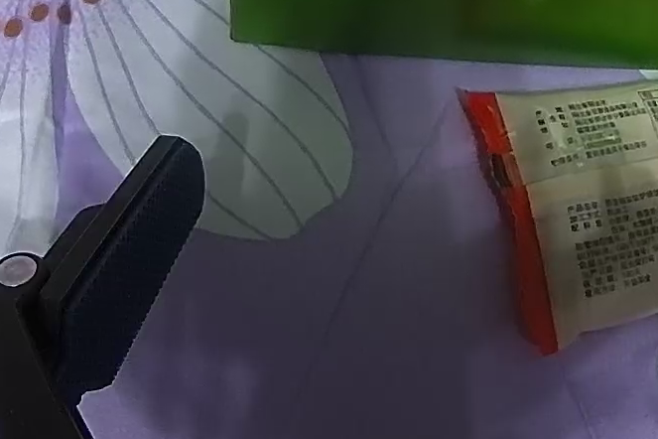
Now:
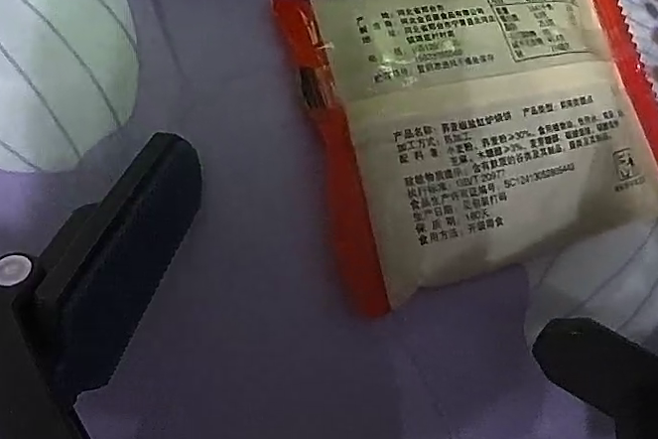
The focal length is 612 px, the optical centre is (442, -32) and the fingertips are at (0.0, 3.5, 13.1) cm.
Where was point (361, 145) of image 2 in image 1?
[541, 218]
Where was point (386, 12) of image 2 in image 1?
[560, 107]
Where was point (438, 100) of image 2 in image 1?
[602, 180]
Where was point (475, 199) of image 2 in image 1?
[630, 260]
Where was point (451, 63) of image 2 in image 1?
[612, 149]
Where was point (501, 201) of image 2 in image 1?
[650, 262]
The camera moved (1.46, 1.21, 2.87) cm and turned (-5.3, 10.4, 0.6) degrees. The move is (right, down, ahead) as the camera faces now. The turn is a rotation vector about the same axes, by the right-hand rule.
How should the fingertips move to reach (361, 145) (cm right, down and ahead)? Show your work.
Match in image 1: (541, 218)
Lens distortion: too large to triangulate
Estimated depth ~ 11.7 cm
Right of the camera = (x - centre x) * depth / focal length = (361 - 442) * 11.7 / 612 = -1.5 cm
Down from the camera = (y - centre y) * depth / focal length = (145 - (-32)) * 11.7 / 612 = 3.4 cm
Offset = (right, down, depth) - fingertips = (-1.5, 3.4, 11.7) - (0.0, 3.5, 13.1) = (-1.5, -0.1, -1.4) cm
Would closing now pinch that exact spot? yes
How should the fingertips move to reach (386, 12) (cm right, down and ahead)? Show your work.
Match in image 1: (560, 107)
Lens distortion: small
Without the rotation = (560, 107) rotated by (5.3, -10.4, -0.6) degrees = (448, 46)
Disparity in x = 448 - 386 = 62 px
Pixels from centre = 448 - 442 = 6 px
Depth = (focal length * move right - pixels from centre * move ahead) / disparity = (612 * 1.46 - 6 * 2.87) / 62 = (893.52 - 17.22) / 62 = 876.3 / 62 = 14.1 cm
Right of the camera = (x - centre x) * depth / focal length = (386 - 442) * 14.1 / 612 = -1.3 cm
Down from the camera = (y - centre y) * depth / focal length = (12 - (-32)) * 14.1 / 612 = 1.0 cm
Offset = (right, down, depth) - fingertips = (-1.3, 1.0, 14.1) - (0.0, 3.5, 13.1) = (-1.3, -2.5, 1.0) cm
Would closing now pinch that exact spot? no
